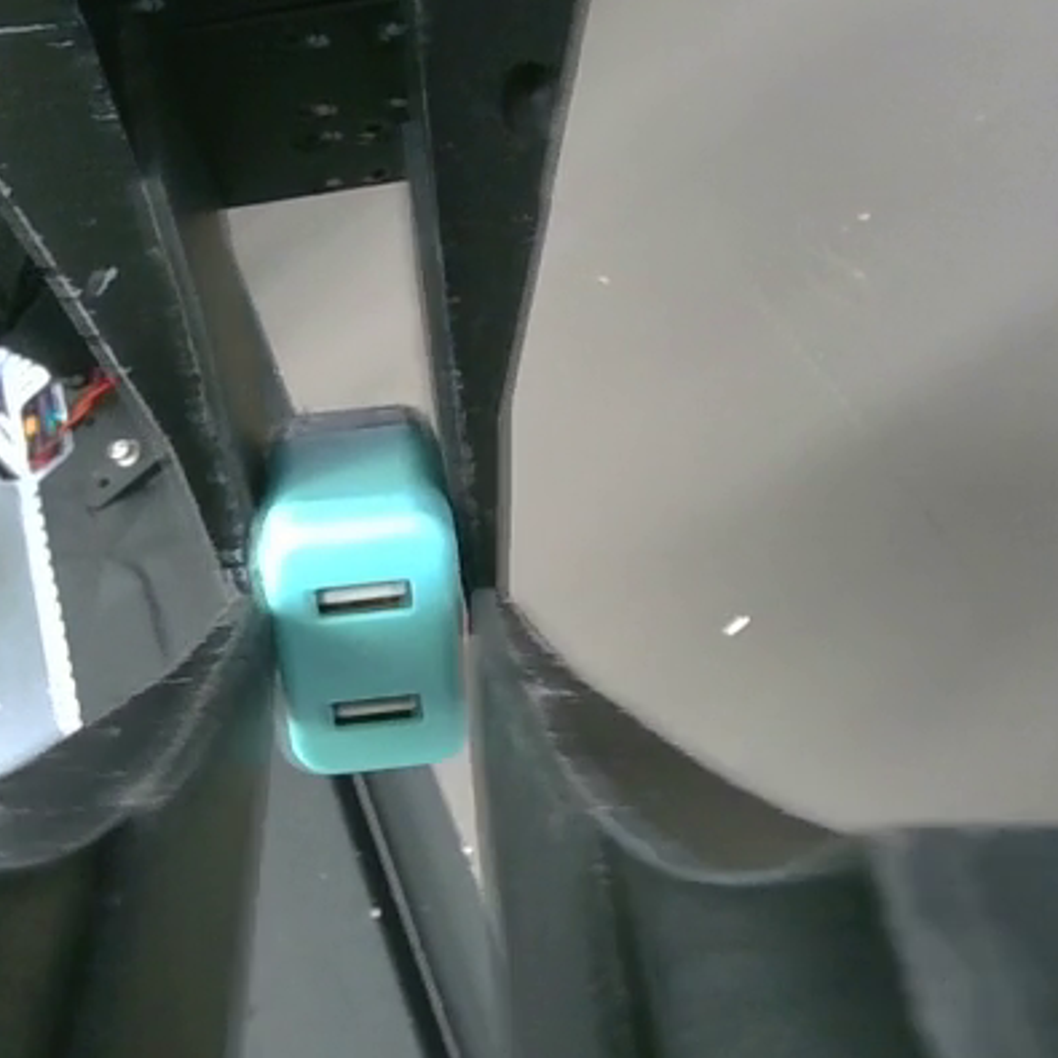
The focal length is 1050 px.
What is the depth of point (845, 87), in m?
0.367
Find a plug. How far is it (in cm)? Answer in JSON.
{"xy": [360, 625], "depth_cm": 13.8}
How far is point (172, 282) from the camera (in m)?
0.126
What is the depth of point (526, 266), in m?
0.129
